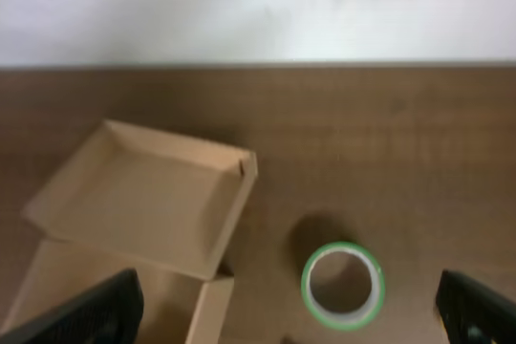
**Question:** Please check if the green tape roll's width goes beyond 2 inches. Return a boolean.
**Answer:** True

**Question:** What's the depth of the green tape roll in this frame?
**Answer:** Close to 13.3 inches.

